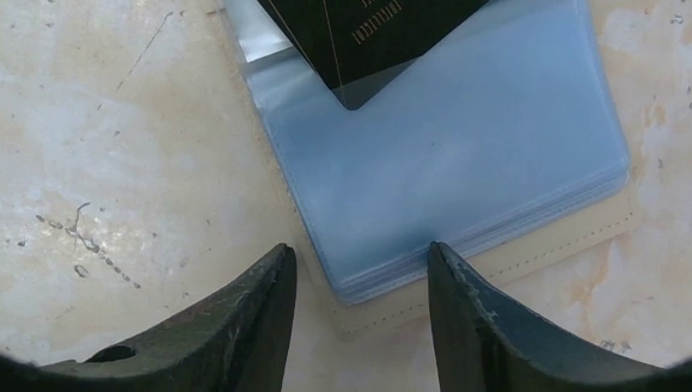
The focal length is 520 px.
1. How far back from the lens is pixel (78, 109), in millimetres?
136 mm.
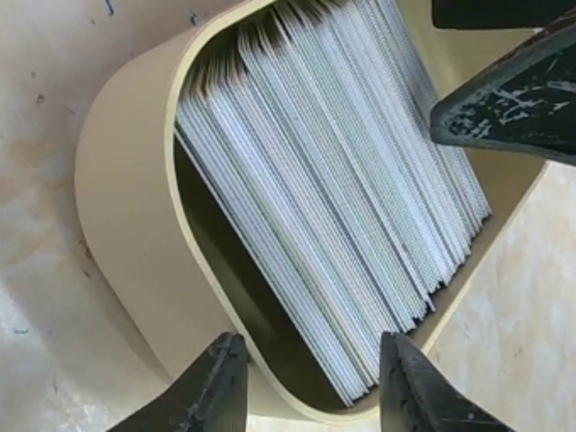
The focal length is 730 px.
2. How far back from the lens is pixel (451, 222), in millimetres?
212 mm.
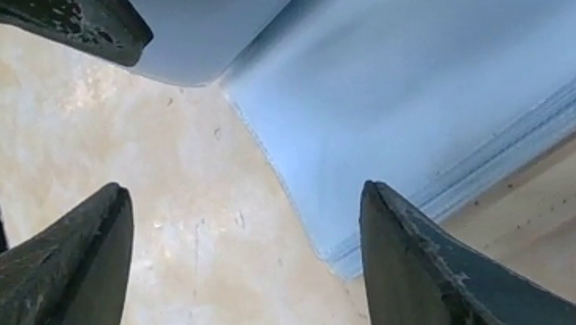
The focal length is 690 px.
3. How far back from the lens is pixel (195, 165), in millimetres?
219 mm.
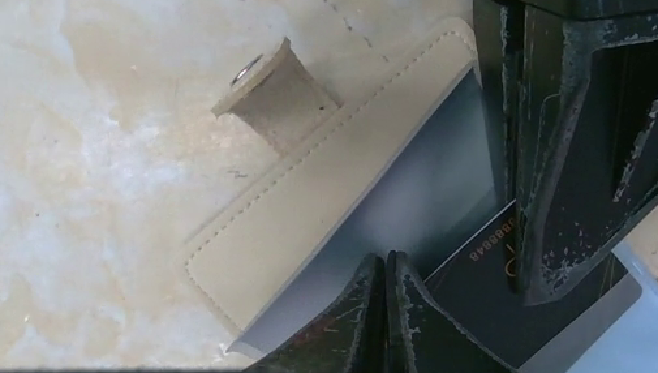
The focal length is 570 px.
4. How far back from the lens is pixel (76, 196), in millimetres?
161 mm.
